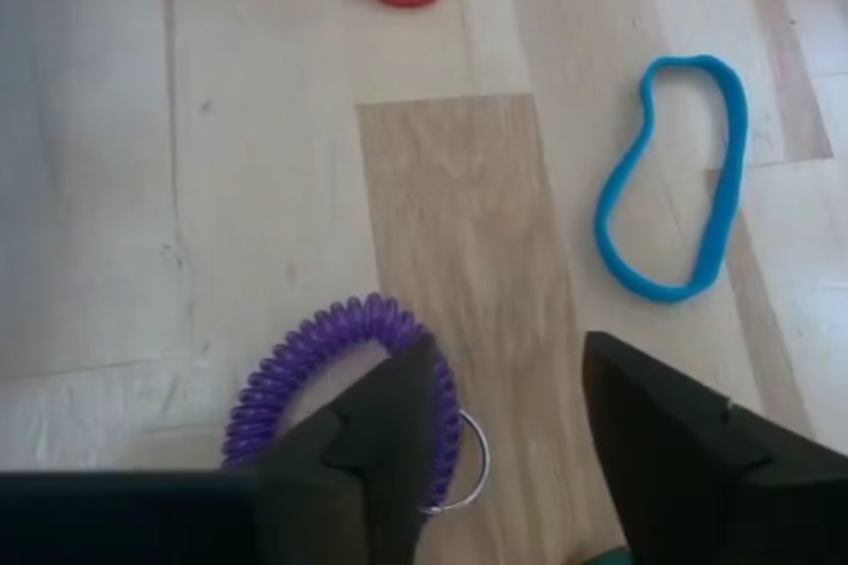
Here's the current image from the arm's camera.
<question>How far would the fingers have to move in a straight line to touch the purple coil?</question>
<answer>3.7 centimetres</answer>
